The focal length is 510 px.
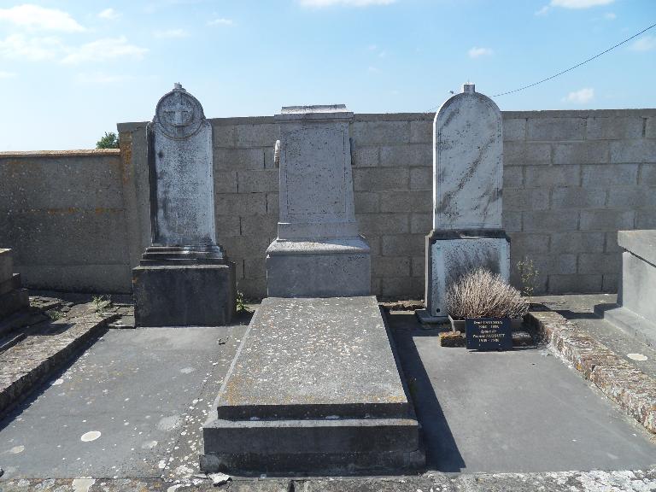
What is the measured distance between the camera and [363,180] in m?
6.30

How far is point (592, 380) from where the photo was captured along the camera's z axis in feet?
12.2

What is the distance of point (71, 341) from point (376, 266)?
357 cm

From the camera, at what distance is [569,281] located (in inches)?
258

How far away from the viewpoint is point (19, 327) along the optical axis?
16.5 ft

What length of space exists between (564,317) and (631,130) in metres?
2.70

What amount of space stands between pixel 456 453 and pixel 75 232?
5.61 metres

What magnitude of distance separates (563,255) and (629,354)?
2.43m

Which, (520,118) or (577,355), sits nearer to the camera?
(577,355)

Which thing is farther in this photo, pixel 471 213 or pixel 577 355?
pixel 471 213

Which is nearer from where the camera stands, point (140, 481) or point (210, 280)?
point (140, 481)

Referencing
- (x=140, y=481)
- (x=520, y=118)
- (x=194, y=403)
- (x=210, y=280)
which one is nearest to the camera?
(x=140, y=481)

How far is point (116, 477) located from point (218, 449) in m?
0.54

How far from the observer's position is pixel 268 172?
20.7 ft

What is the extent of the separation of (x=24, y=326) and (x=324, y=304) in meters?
3.02

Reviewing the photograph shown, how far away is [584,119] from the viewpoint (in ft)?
20.3

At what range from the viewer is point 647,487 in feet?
8.36

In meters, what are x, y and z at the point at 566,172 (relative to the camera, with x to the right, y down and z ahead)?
(2.93, -0.90, 6.29)

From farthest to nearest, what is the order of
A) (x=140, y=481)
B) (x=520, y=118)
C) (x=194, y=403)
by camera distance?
1. (x=520, y=118)
2. (x=194, y=403)
3. (x=140, y=481)

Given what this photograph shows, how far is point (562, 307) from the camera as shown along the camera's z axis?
5863mm

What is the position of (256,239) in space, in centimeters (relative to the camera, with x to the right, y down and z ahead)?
(-90, -8, 650)

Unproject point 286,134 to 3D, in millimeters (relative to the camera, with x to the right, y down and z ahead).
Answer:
(-400, -1075, 4949)

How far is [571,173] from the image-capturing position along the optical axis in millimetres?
6293
